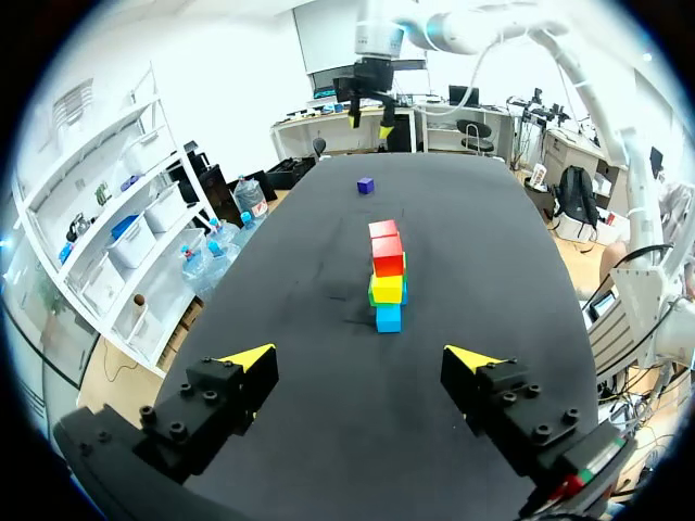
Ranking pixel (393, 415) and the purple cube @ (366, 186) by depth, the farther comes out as the purple cube @ (366, 186).
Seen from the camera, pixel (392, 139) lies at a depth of 223.9 cm.
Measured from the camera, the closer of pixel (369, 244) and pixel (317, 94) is pixel (369, 244).
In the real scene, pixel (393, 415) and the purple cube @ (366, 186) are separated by 49.1 cm, point to point.
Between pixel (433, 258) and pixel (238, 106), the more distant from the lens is pixel (238, 106).
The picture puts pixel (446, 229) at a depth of 42.1 cm.
